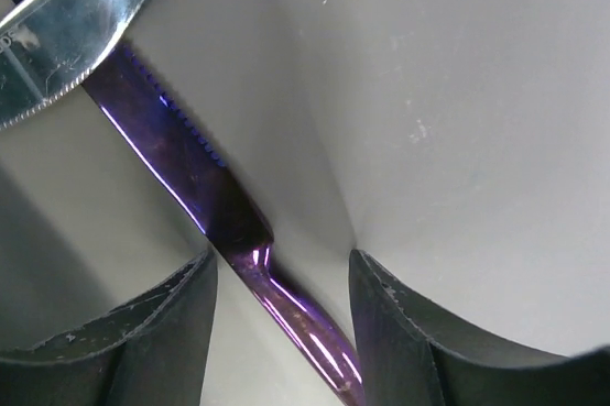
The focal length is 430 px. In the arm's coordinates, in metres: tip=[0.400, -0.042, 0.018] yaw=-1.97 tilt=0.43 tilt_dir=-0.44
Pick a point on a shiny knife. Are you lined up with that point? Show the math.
Shiny knife: at (54, 42)
Spot straight below the gripper: (282, 256)
Offset right in the picture ≈ -0.061 m
Offset up in the picture ≈ 0.070 m
Picture right, in the arm's axes = (cos(yaw), sin(yaw)) = (cos(-1.97), sin(-1.97)) = (-0.389, -0.921)
Picture up, in the arm's axes = (-sin(yaw), cos(yaw)) = (0.921, -0.389)
Move = offset right * picture right + offset up * picture up = -0.061 * (-0.389, -0.921) + 0.070 * (0.921, -0.389) = (0.088, 0.029) m
Goal = tip + move = (0.400, -0.042) + (0.088, 0.029) = (0.488, -0.013) m
Distance to move = sqrt(0.088^2 + 0.029^2) = 0.093 m
Lined up (within 0.02 m)? 0.093 >= 0.02, so no
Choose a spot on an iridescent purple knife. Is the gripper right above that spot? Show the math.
Iridescent purple knife: at (128, 92)
Spot straight below the gripper: (282, 256)
Offset right in the picture ≈ -0.043 m
Offset up in the picture ≈ 0.057 m
Picture right, in the arm's axes = (cos(yaw), sin(yaw)) = (cos(-1.97), sin(-1.97)) = (-0.389, -0.921)
Picture up, in the arm's axes = (-sin(yaw), cos(yaw)) = (0.921, -0.389)
Move = offset right * picture right + offset up * picture up = -0.043 * (-0.389, -0.921) + 0.057 * (0.921, -0.389) = (0.069, 0.017) m
Goal = tip + move = (0.400, -0.042) + (0.069, 0.017) = (0.469, -0.025) m
Distance to move = sqrt(0.069^2 + 0.017^2) = 0.071 m
Lined up (within 0.02 m)? 0.071 >= 0.02, so no
